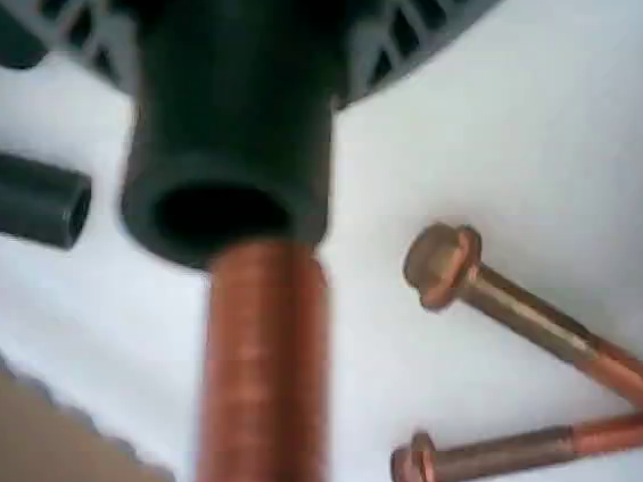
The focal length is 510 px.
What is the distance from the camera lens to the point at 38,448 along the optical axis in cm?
18.6

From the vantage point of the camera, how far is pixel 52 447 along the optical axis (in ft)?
0.61

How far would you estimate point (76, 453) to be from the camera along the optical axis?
18.7 cm

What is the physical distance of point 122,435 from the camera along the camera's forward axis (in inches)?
7.51

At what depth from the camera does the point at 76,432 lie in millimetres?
191

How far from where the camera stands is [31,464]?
0.18 m

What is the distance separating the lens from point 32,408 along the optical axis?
0.19 metres

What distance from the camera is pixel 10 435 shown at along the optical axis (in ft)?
0.61

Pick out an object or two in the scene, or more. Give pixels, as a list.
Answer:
- black sleeve (229, 149)
